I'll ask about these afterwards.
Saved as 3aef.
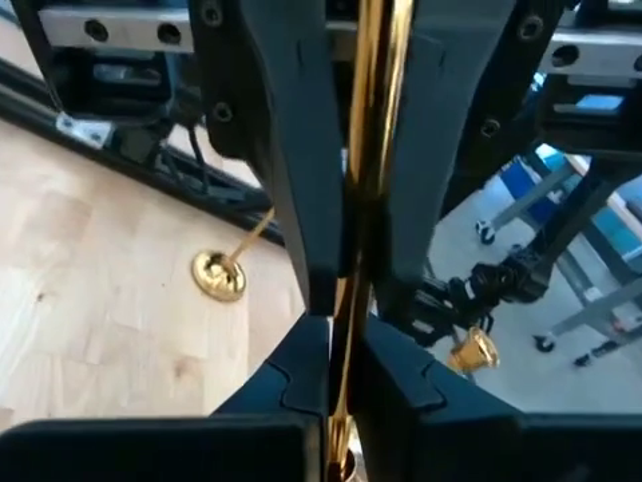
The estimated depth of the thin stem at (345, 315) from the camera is 8.7 cm.
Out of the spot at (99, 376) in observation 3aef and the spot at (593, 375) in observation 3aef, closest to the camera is the spot at (99, 376) in observation 3aef.
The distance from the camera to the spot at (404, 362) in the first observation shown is 7.4 cm.
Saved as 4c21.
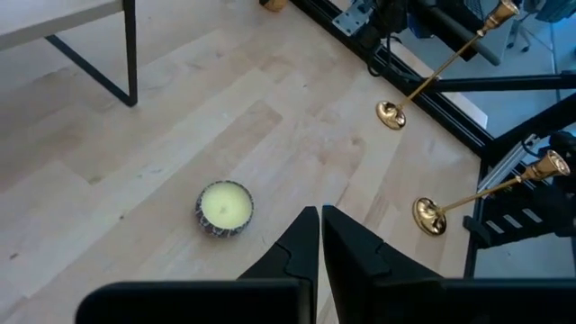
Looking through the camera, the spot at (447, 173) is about 56.3 cm away.
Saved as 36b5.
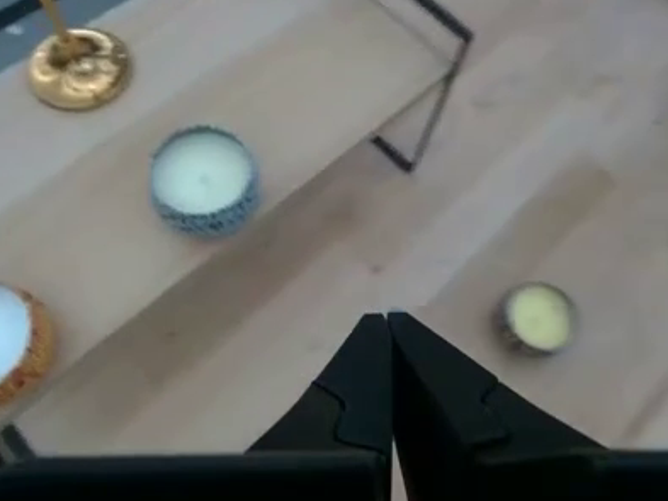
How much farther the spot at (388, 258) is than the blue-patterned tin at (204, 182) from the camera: 18.8 cm.
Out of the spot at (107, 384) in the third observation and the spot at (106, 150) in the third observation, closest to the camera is the spot at (106, 150) in the third observation.
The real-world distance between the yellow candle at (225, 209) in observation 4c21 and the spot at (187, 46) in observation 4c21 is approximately 28.0 cm.
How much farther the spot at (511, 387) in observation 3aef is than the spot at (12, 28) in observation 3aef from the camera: 204.5 cm.
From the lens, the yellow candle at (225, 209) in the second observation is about 32.0 cm away.
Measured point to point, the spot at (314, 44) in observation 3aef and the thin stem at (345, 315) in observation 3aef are 5.2 cm apart.
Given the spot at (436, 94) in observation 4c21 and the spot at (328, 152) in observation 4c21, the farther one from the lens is the spot at (436, 94) in observation 4c21.
